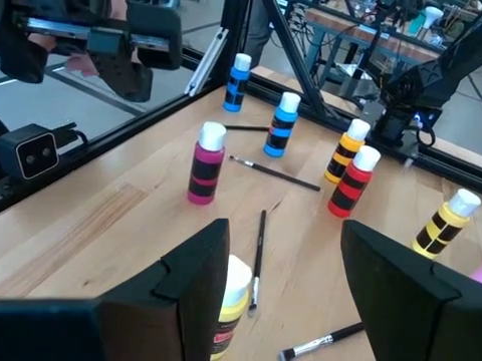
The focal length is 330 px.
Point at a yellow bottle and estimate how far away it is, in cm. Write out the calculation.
Location: (352, 139)
Endpoints: (327, 178), (365, 121)
Size in the image = √((365 − 327)² + (178 − 121)²) = 69 px
Real size ≈ 10.2 cm
Depth = focal length × real size / size in the image = 330 × 10.2 / 69 = 48.8 cm
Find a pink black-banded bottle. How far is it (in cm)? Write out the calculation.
Location: (210, 145)
Endpoints: (193, 161), (220, 165)
Size in the image = √((220 − 193)² + (165 − 161)²) = 27 px
Real size ≈ 3.0 cm
Depth = focal length × real size / size in the image = 330 × 3.0 / 27 = 36.7 cm
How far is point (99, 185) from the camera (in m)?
0.382
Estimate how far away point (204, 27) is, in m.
3.431
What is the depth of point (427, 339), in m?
0.062
